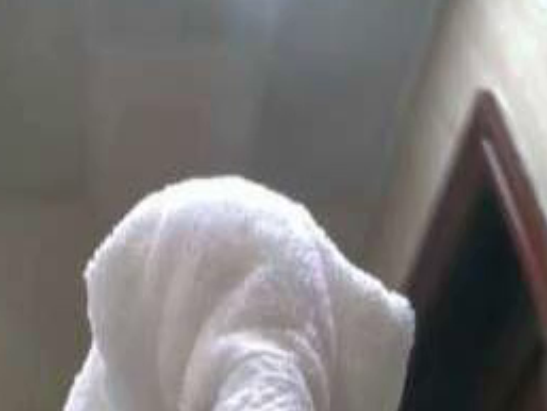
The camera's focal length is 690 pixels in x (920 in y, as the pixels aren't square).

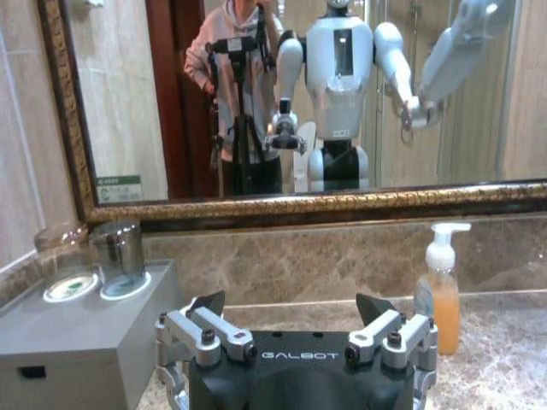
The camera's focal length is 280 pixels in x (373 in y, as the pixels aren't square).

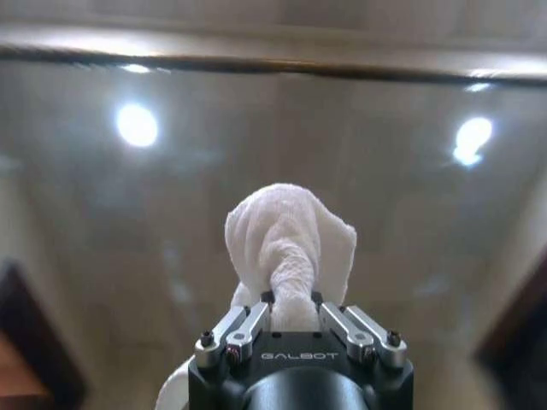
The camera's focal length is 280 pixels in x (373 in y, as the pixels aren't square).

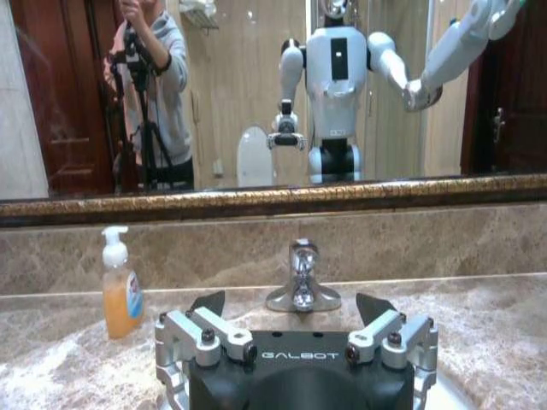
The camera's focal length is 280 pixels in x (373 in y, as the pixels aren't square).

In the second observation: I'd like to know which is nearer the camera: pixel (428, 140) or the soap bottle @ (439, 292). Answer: the soap bottle @ (439, 292)
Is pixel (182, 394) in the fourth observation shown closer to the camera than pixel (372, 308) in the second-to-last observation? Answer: yep
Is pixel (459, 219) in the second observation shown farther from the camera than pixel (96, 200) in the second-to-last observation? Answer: nope
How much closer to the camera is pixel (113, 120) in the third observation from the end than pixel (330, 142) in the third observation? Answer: 0.26 metres
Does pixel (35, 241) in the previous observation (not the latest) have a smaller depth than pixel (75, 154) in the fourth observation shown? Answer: yep
